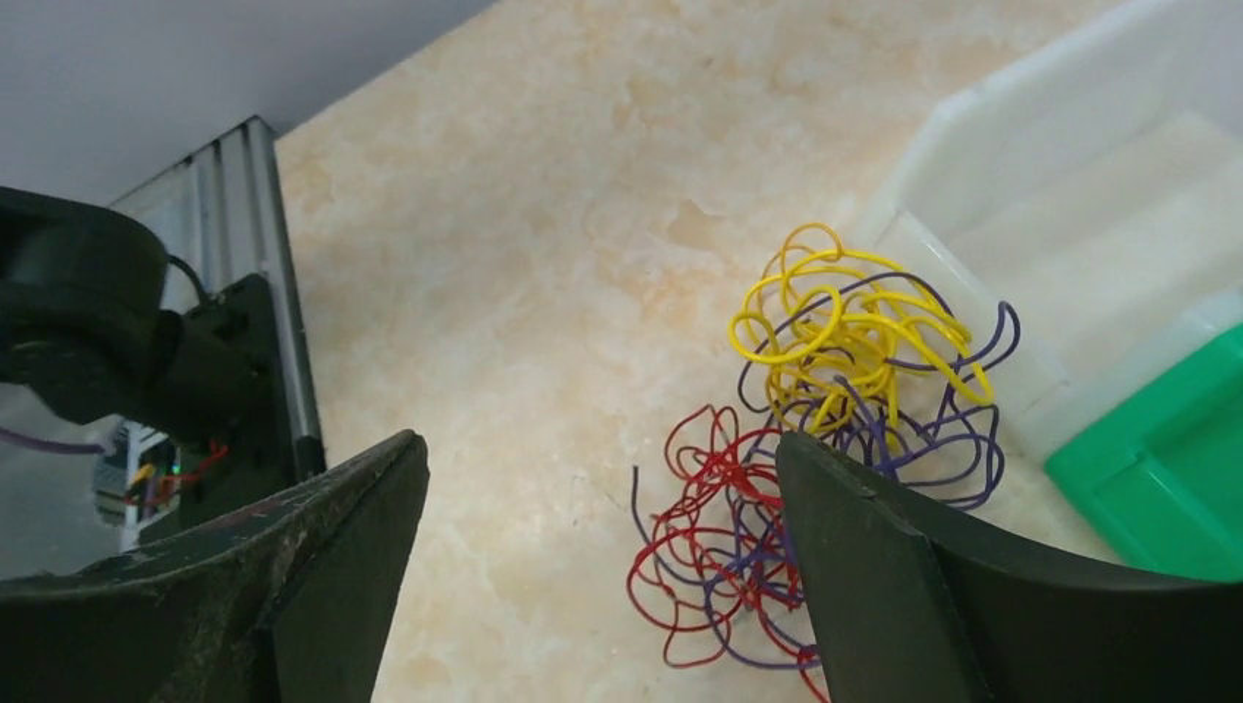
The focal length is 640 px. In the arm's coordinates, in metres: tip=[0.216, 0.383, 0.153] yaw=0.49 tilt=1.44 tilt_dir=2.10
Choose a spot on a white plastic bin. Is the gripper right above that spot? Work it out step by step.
White plastic bin: at (1054, 205)
Going straight down, the gripper lands at: (708, 576)
Gap right in the image: about 0.173 m
Gap up in the image: about 0.147 m
Image right, in the arm's axes = (cos(yaw), sin(yaw)) = (cos(0.49), sin(0.49)) = (0.882, 0.471)
Image up, in the arm's axes = (-sin(yaw), cos(yaw)) = (-0.471, 0.882)
Move = gap right * image right + gap up * image up = 0.173 * (0.882, 0.471) + 0.147 * (-0.471, 0.882) = (0.083, 0.211) m
Goal = tip + move = (0.216, 0.383) + (0.083, 0.211) = (0.299, 0.594) m
Length of the move = sqrt(0.083^2 + 0.211^2) = 0.227 m
Lined up (within 0.02 m)? 0.227 >= 0.02, so no
